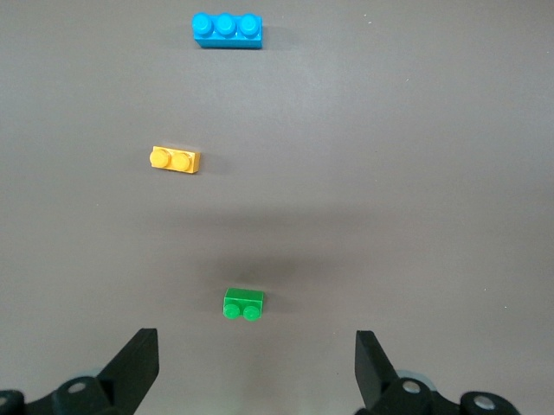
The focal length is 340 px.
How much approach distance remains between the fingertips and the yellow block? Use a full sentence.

The forward distance from the fingertips along the approach axis to the yellow block is 343 mm.

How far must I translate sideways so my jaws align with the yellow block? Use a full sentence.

The side-to-side move that centers the gripper on the yellow block is 153 mm to the left.

